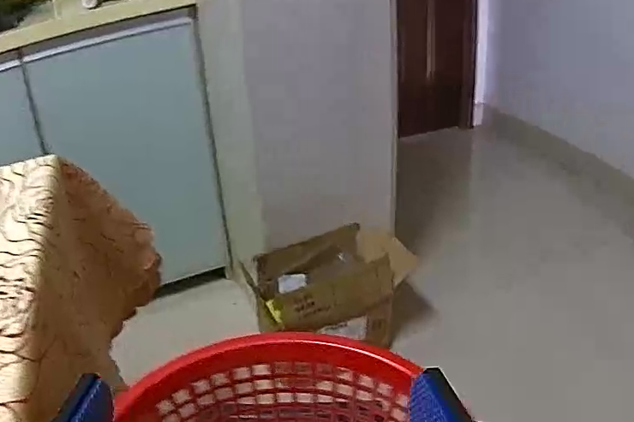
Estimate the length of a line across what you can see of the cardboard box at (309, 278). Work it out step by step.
Actual size ≈ 29.4 cm
Edges: (255, 271), (395, 289)
Apparent size = √((395 - 255)² + (289 - 271)²) = 141 px
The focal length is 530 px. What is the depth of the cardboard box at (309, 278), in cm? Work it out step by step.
Distance = focal length · actual size / apparent size = 530 · 29.4 / 141 = 110.5 cm
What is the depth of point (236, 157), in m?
1.094
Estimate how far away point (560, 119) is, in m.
1.805
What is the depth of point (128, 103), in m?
1.095
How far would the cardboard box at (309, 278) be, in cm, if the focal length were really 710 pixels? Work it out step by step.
Distance = focal length · actual size / apparent size = 710 · 29.4 / 141 = 148.0 cm
